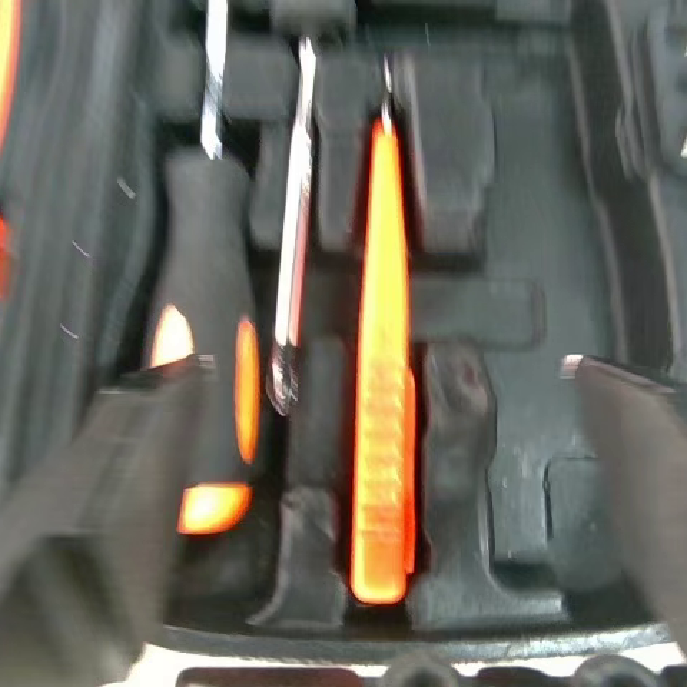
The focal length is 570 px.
I'm about to grab the screwdriver at [385, 390]. How wide is it?
1.1cm

Tell me the distance from the camera to the screwdriver at [385, 390].
11.5cm

